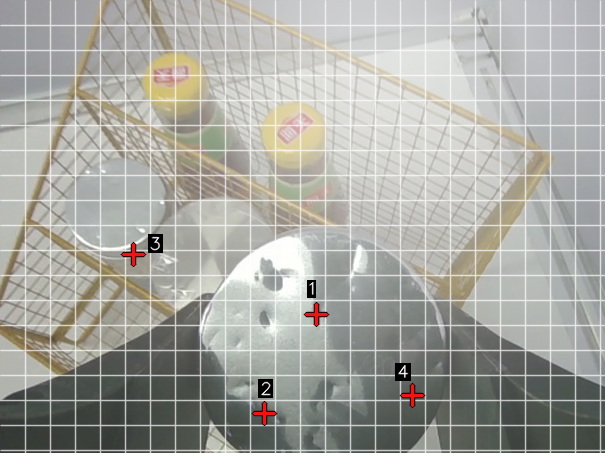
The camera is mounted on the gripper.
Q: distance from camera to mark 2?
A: 106 millimetres.
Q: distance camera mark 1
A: 109 millimetres from the camera.
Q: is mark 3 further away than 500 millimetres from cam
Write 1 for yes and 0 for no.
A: 0
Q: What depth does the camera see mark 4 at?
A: Around 105 millimetres.
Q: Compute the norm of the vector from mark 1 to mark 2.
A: That's roughly 24 millimetres.
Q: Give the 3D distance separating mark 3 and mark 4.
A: ~211 millimetres
